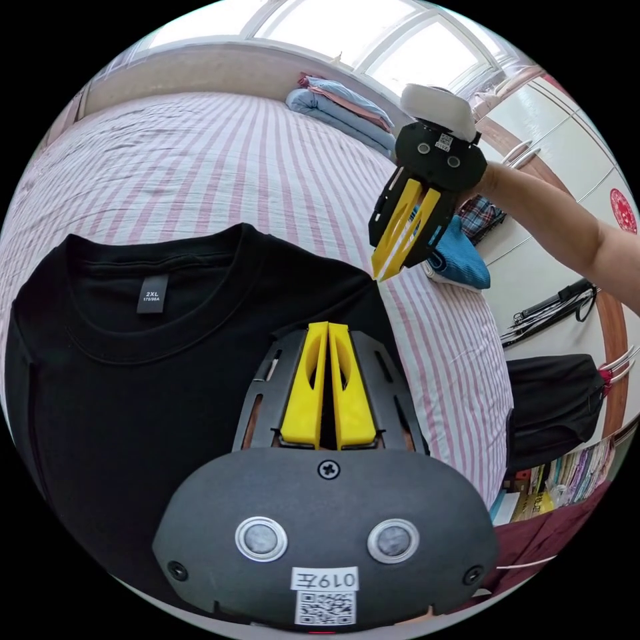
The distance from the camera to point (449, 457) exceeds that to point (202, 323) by 0.09 meters.
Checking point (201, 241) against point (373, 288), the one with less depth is point (201, 241).
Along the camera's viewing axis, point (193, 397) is 0.13 meters out.
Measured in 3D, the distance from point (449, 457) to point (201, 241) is 0.49 meters.
